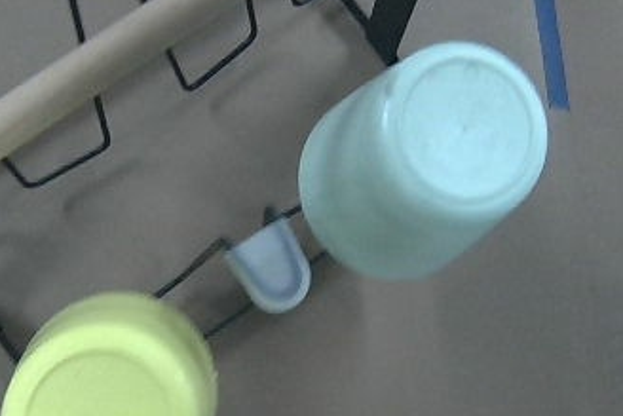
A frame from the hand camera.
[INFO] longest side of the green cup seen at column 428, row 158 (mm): 97
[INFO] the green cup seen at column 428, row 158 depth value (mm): 282
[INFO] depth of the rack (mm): 259
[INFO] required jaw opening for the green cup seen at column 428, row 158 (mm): 64
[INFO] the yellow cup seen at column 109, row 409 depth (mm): 258
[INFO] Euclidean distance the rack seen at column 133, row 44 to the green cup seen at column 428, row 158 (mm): 98
